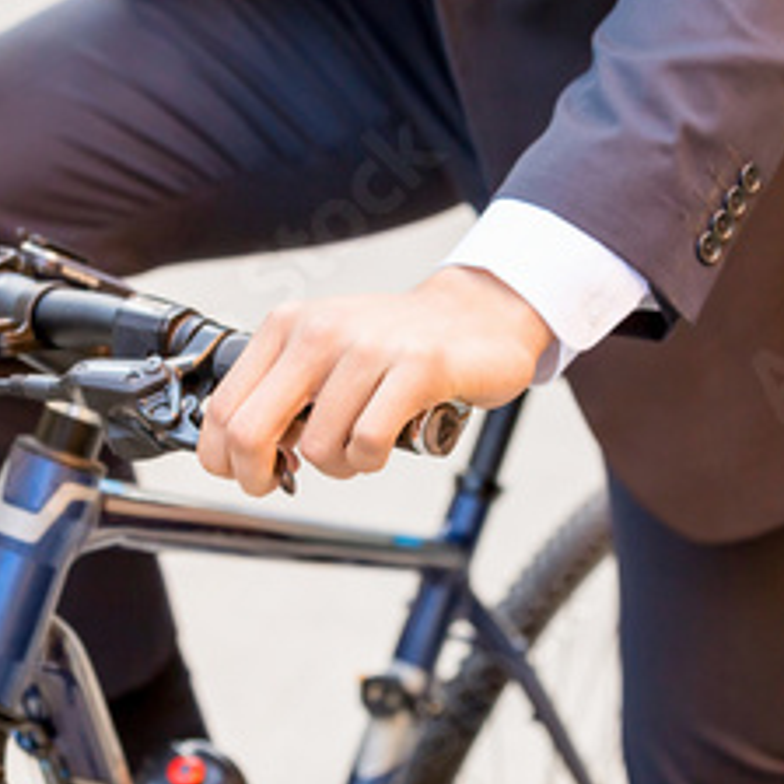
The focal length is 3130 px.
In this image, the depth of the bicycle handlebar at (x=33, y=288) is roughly 1597 mm.
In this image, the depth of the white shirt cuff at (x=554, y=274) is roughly 1551 mm.
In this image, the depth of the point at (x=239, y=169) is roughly 2020 mm.
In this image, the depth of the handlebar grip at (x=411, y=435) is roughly 1439 mm.
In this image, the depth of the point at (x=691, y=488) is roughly 1897 mm.
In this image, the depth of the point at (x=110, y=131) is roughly 1970 mm.
